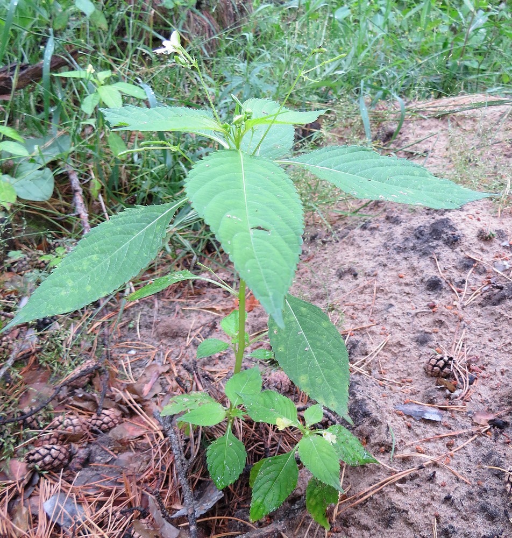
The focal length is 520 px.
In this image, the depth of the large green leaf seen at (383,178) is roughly 34.5 centimetres.
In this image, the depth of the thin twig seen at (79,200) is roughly 59.2 centimetres.
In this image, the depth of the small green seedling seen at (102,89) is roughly 57.0 centimetres.
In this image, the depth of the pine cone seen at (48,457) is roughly 40.9 centimetres.
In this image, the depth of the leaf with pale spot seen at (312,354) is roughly 35.9 centimetres.
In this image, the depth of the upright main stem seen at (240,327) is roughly 37.5 centimetres.
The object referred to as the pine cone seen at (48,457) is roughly 3.5 centimetres long.
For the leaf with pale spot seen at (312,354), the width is 4.6 centimetres.
